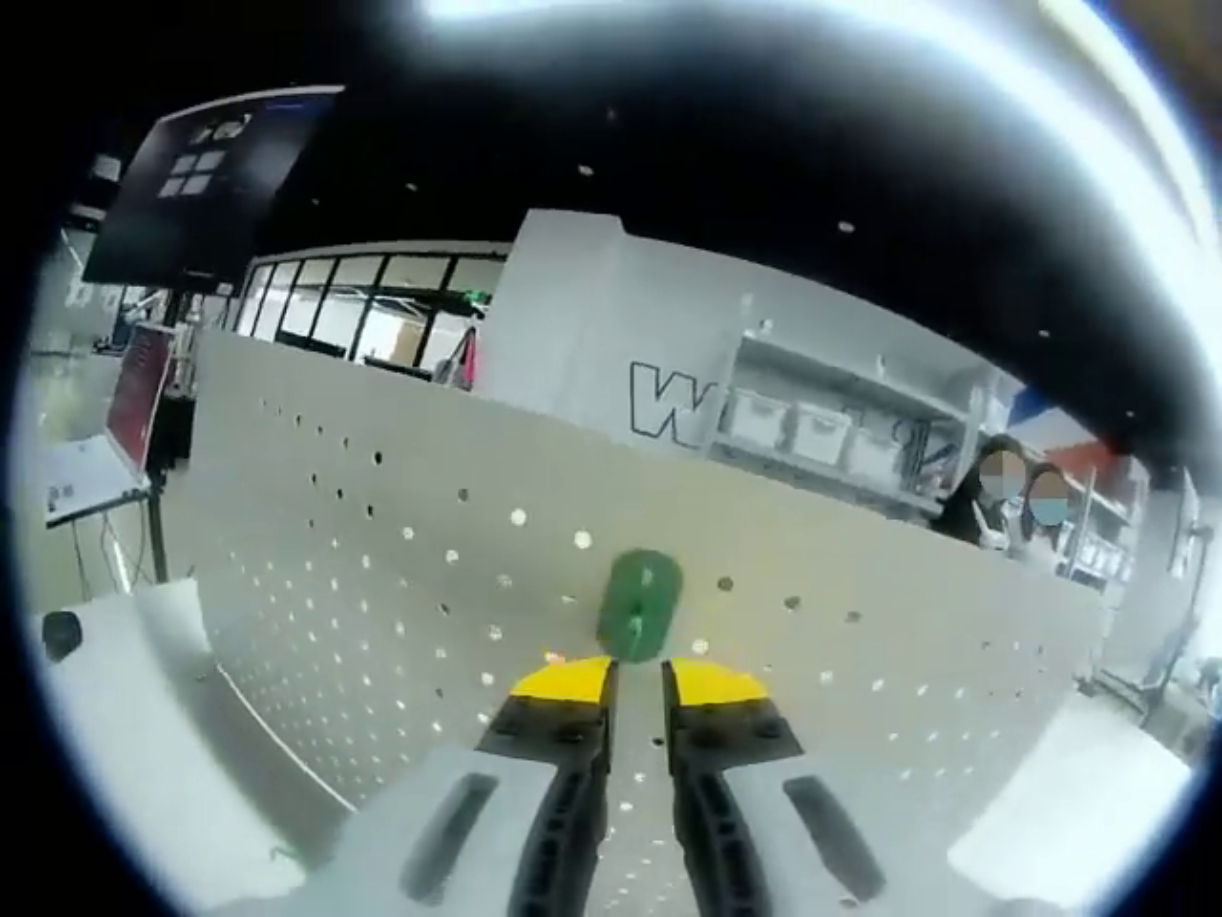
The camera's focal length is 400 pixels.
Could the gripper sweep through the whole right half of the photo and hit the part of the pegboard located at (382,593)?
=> No.
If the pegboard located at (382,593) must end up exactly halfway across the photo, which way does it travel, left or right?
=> Right.
